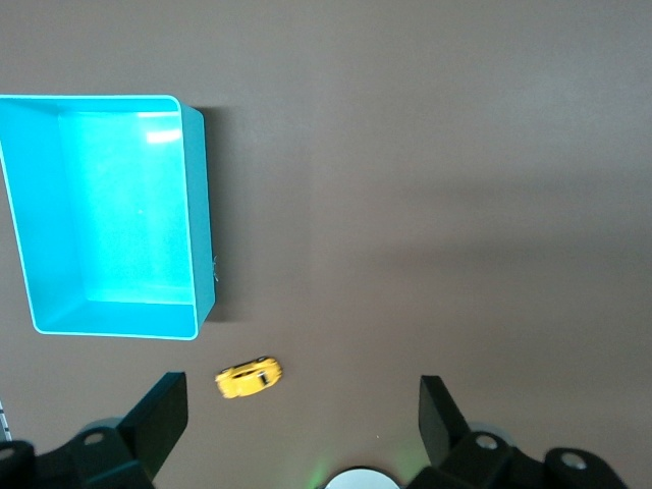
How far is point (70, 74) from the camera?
0.56m

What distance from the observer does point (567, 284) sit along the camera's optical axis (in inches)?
23.58

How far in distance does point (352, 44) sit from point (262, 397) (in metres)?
0.58

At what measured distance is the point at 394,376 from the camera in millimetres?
655

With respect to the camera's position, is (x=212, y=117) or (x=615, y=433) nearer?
(x=212, y=117)

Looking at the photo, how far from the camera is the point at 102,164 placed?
1.961ft

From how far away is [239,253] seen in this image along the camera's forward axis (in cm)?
61.9

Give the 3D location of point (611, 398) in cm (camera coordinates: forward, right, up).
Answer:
(64.2, 46.4, -24.6)

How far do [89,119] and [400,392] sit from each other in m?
0.65

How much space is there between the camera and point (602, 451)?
668 mm

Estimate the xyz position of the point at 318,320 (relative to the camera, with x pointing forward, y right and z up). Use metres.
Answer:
(0.639, -0.017, -0.115)

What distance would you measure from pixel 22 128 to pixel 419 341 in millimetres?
651

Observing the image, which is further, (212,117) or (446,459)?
(212,117)

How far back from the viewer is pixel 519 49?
52.3 centimetres

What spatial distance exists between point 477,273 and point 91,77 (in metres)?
0.64

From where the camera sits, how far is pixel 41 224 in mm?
563

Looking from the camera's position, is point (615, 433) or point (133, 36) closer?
point (133, 36)

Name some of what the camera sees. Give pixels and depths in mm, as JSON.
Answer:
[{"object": "bin", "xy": [199, 223], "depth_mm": 556}, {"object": "car", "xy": [249, 377], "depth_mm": 653}]
